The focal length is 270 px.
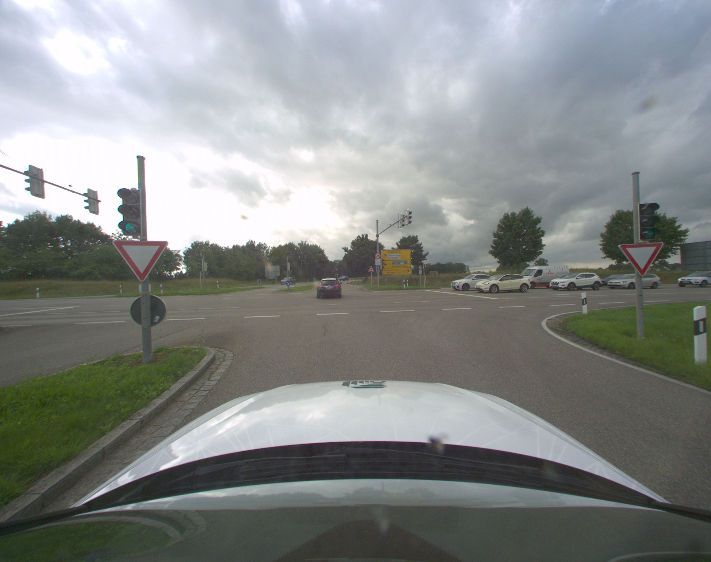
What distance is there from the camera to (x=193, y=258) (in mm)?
5232

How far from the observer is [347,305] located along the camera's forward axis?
14.2 meters

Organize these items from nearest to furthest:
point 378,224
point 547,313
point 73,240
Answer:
point 547,313
point 378,224
point 73,240

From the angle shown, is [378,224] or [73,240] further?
[73,240]

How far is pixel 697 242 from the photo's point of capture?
3757cm

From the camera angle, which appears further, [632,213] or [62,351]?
[632,213]

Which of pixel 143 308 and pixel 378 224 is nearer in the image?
pixel 143 308

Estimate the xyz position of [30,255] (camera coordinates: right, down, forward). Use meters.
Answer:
(-50.58, -3.64, 40.81)

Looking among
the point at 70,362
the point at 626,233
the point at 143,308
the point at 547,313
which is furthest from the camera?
the point at 626,233

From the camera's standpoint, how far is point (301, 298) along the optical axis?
1972 centimetres

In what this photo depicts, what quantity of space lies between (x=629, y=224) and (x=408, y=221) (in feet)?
138

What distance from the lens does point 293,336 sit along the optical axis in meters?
7.34

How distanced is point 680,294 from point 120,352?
2874 centimetres

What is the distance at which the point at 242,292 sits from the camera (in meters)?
27.6

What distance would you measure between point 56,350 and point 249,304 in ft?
31.2

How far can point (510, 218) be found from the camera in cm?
4095

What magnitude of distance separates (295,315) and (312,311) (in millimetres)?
1382

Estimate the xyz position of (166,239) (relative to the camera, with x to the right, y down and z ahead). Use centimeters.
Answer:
(-382, -77, 523)

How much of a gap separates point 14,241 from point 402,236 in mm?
64132

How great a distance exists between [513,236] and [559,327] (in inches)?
1397

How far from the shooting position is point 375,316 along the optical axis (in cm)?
1058

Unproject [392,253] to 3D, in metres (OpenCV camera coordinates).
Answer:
(3.63, -2.93, 29.97)

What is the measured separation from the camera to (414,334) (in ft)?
23.4
